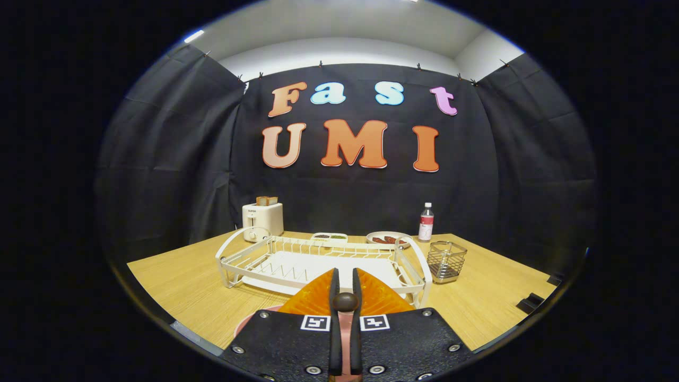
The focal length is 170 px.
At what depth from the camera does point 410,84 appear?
0.844 m

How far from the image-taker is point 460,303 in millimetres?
215

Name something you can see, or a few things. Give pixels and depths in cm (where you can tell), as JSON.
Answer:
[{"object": "pink plate", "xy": [249, 318]}, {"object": "spoon", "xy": [345, 303], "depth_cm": 8.5}]

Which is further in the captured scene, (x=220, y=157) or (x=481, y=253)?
(x=220, y=157)

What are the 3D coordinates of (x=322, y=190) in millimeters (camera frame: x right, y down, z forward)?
(-105, -43, 889)

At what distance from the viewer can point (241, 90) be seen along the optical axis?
899mm

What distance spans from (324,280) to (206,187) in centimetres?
101.3

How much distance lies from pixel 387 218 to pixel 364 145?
45.0 centimetres

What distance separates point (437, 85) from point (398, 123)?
1.839 feet

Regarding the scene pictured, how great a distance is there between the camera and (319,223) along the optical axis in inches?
35.01

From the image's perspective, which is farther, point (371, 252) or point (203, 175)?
point (203, 175)

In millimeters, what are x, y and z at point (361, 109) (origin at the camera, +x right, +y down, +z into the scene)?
(107, -581, 873)

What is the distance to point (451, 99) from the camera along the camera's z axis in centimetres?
81.4

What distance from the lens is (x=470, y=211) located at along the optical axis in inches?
31.29

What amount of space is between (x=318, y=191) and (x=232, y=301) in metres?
0.724

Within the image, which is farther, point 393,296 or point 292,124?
point 292,124

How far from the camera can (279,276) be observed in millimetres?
341

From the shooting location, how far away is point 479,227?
76.8 cm
